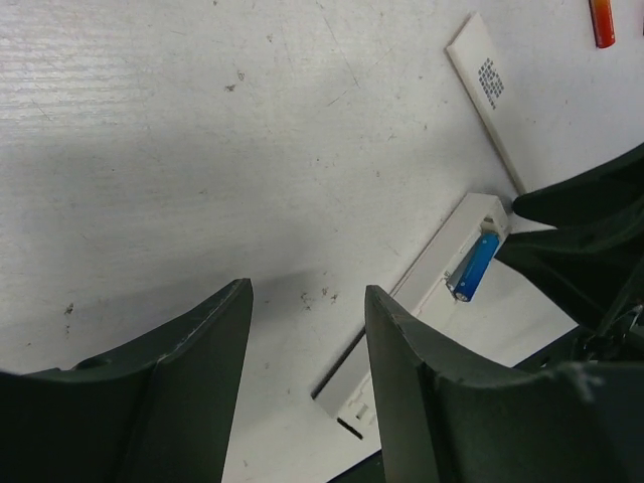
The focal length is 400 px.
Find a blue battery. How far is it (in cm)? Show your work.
Position in the image: (486, 247)
Opposite edges: (460, 299), (493, 233)
Size in pixels = sqrt((493 - 460)^2 + (299 - 233)^2) = 74 px
Physical size: about 4.3 cm
Distance = focal length * physical size / size in pixels = 400 * 4.3 / 74 = 23.2 cm
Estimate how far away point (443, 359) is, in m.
0.08
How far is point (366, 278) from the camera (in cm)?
20.9
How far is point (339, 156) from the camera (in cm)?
18.3
